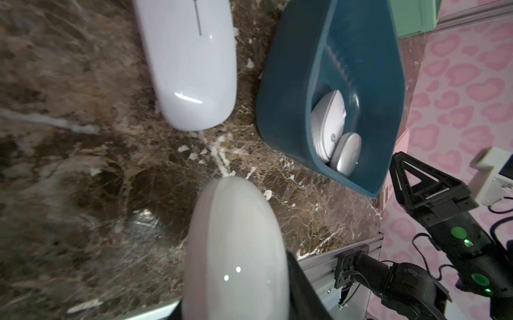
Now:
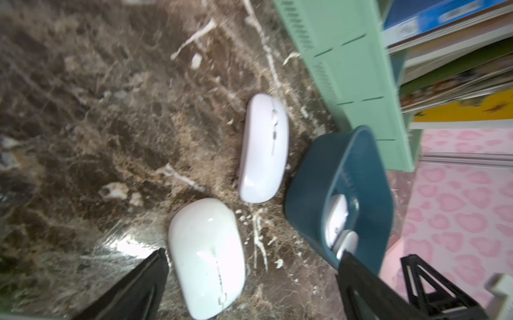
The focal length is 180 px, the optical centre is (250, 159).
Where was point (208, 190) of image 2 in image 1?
[107, 128]
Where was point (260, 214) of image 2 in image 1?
[221, 144]
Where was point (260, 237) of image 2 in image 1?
[232, 173]
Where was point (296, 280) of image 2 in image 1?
[293, 205]
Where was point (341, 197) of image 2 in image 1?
[336, 94]
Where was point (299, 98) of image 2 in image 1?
out of view
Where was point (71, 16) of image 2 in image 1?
out of view
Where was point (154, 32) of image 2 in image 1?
out of view
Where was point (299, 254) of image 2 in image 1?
[291, 177]
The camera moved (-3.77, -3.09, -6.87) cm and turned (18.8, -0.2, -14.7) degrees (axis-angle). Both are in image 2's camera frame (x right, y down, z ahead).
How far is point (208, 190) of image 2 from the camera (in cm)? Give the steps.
Same point in image 1: (107, 128)
Lens distortion: small
With the camera's turn undone = (107, 128) rotated by (-18.8, 0.2, 14.7) degrees = (117, 153)
Disparity in x = 117 - 208 = -91 px
Pixels from centre = 117 - 250 = -133 px
Depth = (focal length * move right - pixels from centre * move ahead) / disparity = (180 * (-3.77) - (-133) * (-6.87)) / (-91) = (-678.6 - 913.71) / (-91) = -1592.31 / (-91) = 17.5 cm
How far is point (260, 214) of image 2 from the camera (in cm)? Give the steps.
Same point in image 1: (221, 144)
Lens distortion: small
With the camera's turn undone = (221, 144) rotated by (-18.8, 0.2, 14.7) degrees = (218, 196)
Disparity in x = 218 - 260 = -42 px
Pixels from centre = 218 - 250 = -32 px
Depth = (focal length * move right - pixels from centre * move ahead) / disparity = (180 * (-3.77) - (-32) * (-6.87)) / (-42) = (-678.6 - 219.84) / (-42) = -898.44 / (-42) = 21.4 cm
